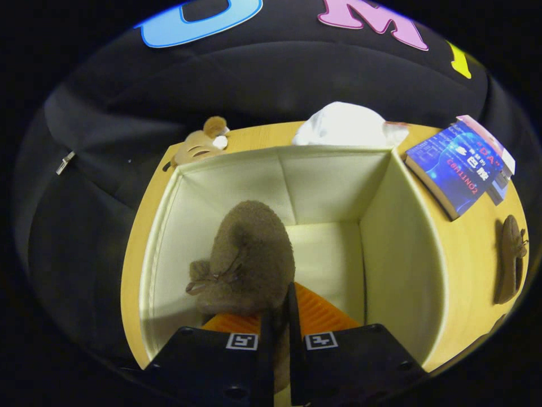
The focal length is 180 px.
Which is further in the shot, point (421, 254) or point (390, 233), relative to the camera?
point (390, 233)

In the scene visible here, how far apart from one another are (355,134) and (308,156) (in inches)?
4.74

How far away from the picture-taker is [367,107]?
426mm

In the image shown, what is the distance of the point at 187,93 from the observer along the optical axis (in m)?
0.391

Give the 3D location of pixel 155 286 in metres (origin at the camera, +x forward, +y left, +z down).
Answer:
(0.111, 0.092, 0.073)

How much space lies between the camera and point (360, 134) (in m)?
0.215

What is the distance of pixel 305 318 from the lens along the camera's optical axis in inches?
3.33

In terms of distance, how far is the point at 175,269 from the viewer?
0.442ft

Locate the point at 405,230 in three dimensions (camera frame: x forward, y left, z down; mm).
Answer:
(115, -104, 23)

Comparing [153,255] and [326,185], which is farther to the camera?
[326,185]

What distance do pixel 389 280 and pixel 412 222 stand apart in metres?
0.075

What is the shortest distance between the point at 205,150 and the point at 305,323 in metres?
0.372

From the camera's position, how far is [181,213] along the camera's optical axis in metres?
0.162

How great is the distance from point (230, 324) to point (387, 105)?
2.140 feet

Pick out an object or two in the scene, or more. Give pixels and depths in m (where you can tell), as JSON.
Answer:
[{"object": "open storage box", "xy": [407, 237], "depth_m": 0.112}, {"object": "brown fuzzy shoe", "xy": [249, 260]}, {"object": "tabletop", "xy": [472, 255]}, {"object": "small tan plush toy", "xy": [201, 144], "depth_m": 0.367}, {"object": "blue-covered book", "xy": [458, 166]}]

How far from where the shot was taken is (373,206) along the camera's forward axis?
194 millimetres

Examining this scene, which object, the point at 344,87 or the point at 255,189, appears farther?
the point at 344,87

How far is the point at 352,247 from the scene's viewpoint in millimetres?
241
